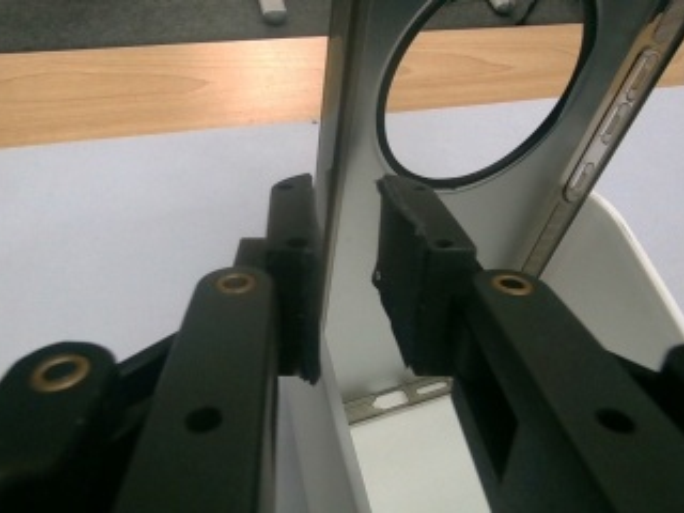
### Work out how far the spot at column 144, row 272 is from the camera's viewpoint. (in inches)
7.9

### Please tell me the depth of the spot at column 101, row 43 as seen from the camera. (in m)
1.145

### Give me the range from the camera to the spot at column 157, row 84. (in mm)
286

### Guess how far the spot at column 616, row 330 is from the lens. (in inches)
5.5

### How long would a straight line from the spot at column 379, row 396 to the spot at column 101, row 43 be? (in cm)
129.2

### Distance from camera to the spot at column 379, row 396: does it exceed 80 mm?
yes

